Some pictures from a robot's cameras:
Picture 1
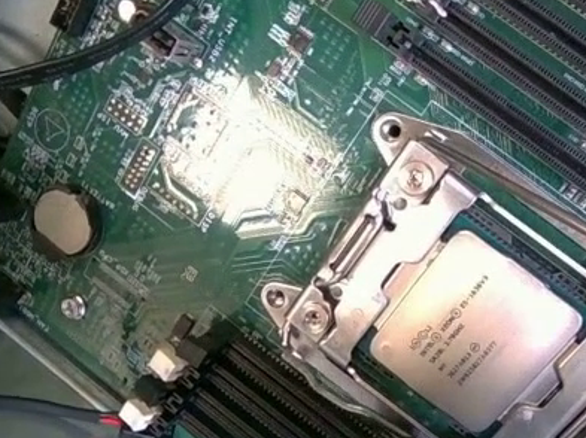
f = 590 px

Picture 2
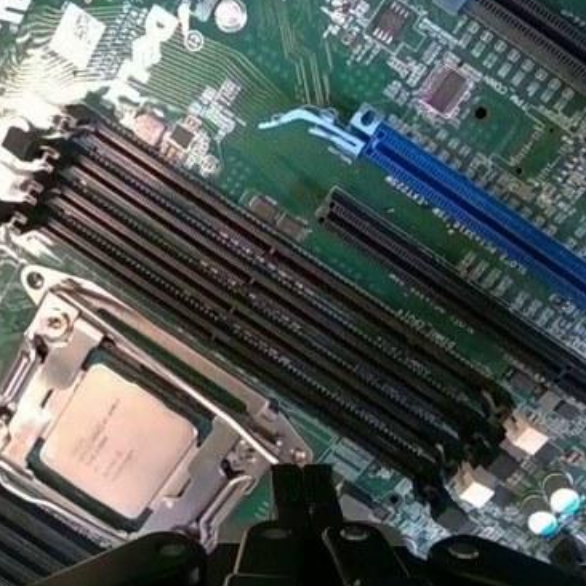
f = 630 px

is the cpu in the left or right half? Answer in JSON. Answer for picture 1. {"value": "right"}
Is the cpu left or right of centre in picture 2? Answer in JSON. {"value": "left"}
